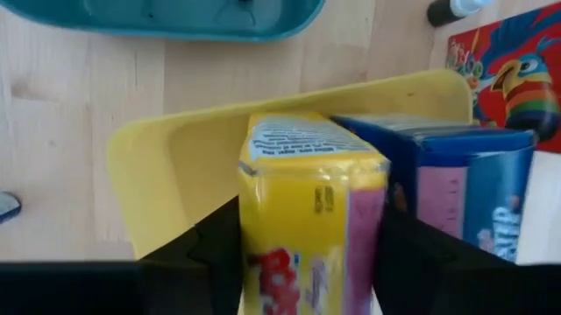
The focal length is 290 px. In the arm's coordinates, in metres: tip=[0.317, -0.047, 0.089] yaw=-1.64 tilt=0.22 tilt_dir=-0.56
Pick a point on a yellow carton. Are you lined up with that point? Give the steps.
Yellow carton: at (307, 201)
Spot straight below the gripper: (307, 204)
Error right in the image: about -0.007 m
Error up in the image: about 0.014 m
Image right, in the arm's axes = (cos(yaw), sin(yaw)) = (cos(-1.64), sin(-1.64)) = (-0.069, -0.998)
Image up, in the arm's axes = (-sin(yaw), cos(yaw)) = (0.998, -0.069)
Move = error right * image right + error up * image up = -0.007 * (-0.069, -0.998) + 0.014 * (0.998, -0.069) = (0.014, 0.006) m
Target = tip + move = (0.317, -0.047) + (0.014, 0.006) = (0.331, -0.041) m
Distance to move = sqrt(0.014^2 + 0.006^2) = 0.015 m
Lined up (within 0.02 m)? 0.015 < 0.02, so yes
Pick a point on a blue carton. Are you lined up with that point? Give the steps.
Blue carton: at (465, 192)
Spot straight below the gripper: (307, 204)
Error right in the image: about 0.042 m
Error up in the image: about 0.012 m
Image right, in the arm's axes = (cos(yaw), sin(yaw)) = (cos(-1.64), sin(-1.64)) = (-0.069, -0.998)
Image up, in the arm's axes = (-sin(yaw), cos(yaw)) = (0.998, -0.069)
Move = error right * image right + error up * image up = 0.042 * (-0.069, -0.998) + 0.012 * (0.998, -0.069) = (0.009, -0.043) m
Target = tip + move = (0.317, -0.047) + (0.009, -0.043) = (0.326, -0.090) m
Distance to move = sqrt(0.009^2 + (-0.043)^2) = 0.044 m
Lined up (within 0.02 m)? 0.044 >= 0.02, so no
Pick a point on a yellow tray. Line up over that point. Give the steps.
Yellow tray: at (176, 166)
Spot straight below the gripper: (307, 204)
Error right in the image: about -0.075 m
Error up in the image: about -0.004 m
Image right, in the arm's axes = (cos(yaw), sin(yaw)) = (cos(-1.64), sin(-1.64)) = (-0.069, -0.998)
Image up, in the arm's axes = (-sin(yaw), cos(yaw)) = (0.998, -0.069)
Move = error right * image right + error up * image up = -0.075 * (-0.069, -0.998) + (-0.004) * (0.998, -0.069) = (0.001, 0.075) m
Target = tip + move = (0.317, -0.047) + (0.001, 0.075) = (0.318, 0.028) m
Distance to move = sqrt(0.001^2 + 0.075^2) = 0.075 m
Already lined up (within 0.02 m)? 0.075 >= 0.02, so no
